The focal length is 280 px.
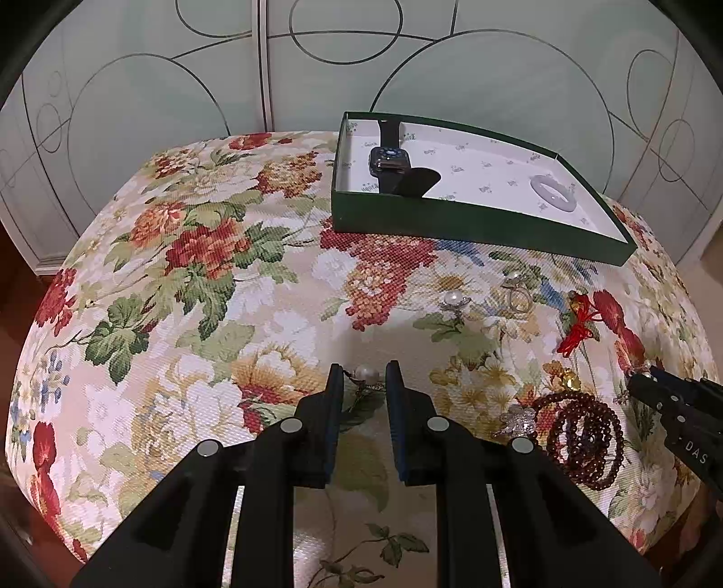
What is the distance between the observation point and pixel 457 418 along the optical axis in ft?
0.416

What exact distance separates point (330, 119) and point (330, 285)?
321mm

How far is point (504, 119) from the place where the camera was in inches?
12.58

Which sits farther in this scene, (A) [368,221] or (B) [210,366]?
(A) [368,221]

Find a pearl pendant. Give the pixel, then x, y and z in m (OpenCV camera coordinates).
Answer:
(366,374), at (0.001, 0.036, 0.138)

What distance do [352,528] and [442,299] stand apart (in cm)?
13.9

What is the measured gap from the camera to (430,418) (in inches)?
3.12

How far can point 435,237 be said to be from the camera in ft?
0.662

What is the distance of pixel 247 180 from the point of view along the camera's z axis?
241 millimetres

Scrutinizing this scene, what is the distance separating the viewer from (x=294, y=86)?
30.0 centimetres

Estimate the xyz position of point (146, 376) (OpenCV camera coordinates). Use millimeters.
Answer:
(-130, 44, 123)

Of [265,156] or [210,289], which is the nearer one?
[210,289]

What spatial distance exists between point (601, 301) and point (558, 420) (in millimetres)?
138

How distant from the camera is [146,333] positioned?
139 millimetres

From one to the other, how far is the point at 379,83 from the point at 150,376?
0.420m

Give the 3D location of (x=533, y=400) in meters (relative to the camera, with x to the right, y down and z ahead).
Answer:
(0.098, 0.056, 0.132)

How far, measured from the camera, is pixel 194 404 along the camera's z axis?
119 mm

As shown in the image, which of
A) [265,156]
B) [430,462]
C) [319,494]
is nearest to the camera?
[430,462]
